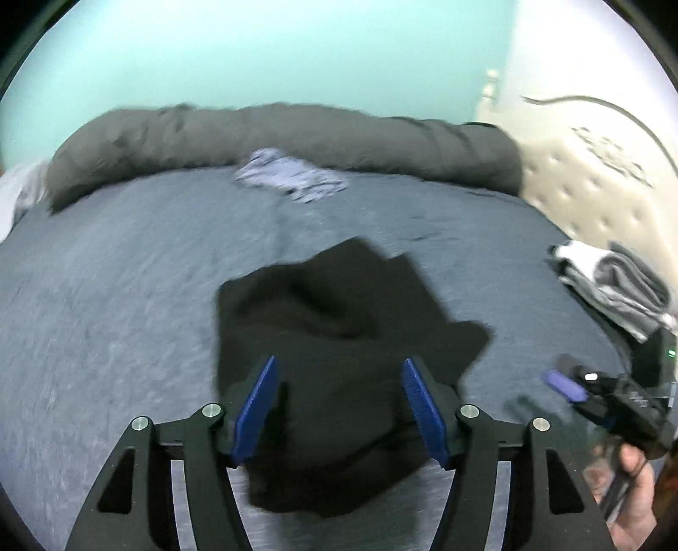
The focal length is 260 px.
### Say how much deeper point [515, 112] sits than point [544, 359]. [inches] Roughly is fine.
18 inches

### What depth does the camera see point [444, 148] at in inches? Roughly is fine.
29 inches

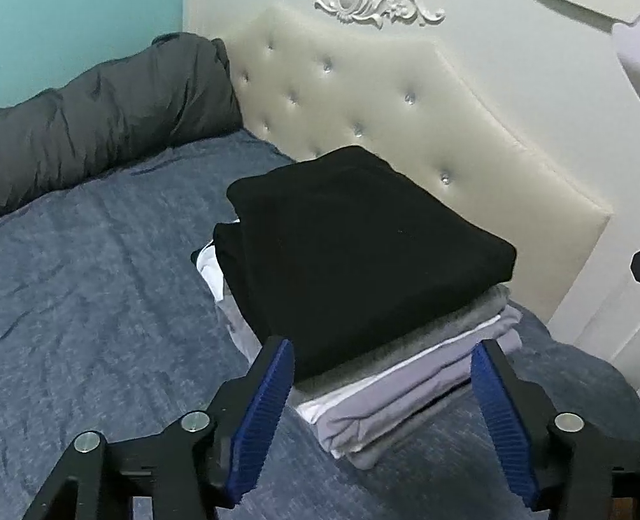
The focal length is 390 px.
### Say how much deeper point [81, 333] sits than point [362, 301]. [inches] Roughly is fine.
9 inches

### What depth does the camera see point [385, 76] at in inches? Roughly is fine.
23 inches

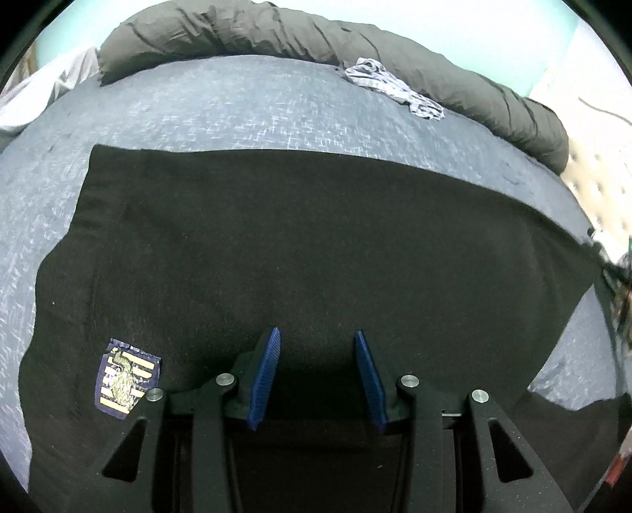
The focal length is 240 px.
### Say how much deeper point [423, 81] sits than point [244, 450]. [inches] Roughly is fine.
17 inches

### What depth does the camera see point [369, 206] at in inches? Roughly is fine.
7 inches

